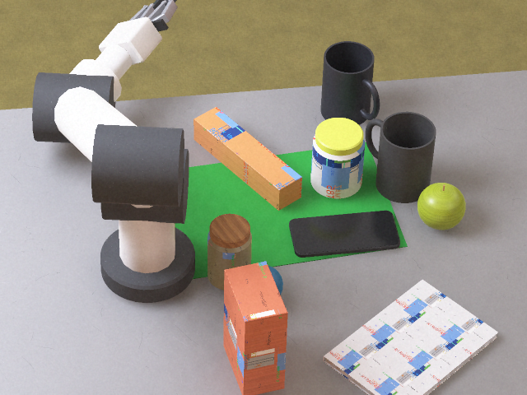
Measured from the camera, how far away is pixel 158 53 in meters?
4.21

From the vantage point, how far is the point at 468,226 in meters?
2.81

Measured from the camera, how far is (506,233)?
2797 millimetres

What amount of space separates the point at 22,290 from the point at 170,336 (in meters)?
0.23

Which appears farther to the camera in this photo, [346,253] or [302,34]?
[302,34]

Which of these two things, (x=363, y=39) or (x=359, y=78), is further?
(x=363, y=39)

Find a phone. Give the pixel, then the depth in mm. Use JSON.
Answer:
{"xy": [344, 234], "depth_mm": 2775}

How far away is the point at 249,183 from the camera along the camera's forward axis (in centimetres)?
285.0

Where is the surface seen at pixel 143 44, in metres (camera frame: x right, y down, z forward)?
(-0.183, -0.234, 2.894)

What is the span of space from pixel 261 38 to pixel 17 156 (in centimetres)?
144.8

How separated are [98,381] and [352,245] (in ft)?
1.43

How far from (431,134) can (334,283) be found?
277mm

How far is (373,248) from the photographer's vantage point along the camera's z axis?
2.76 metres

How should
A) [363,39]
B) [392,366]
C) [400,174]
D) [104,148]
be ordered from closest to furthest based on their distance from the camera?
[104,148]
[392,366]
[400,174]
[363,39]

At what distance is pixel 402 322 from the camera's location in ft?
8.70

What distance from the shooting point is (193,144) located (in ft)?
9.57

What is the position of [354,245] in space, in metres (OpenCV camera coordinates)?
(0.132, 0.070, 2.759)

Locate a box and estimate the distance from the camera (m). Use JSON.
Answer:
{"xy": [254, 328], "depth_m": 2.470}

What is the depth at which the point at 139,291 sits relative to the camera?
2661mm
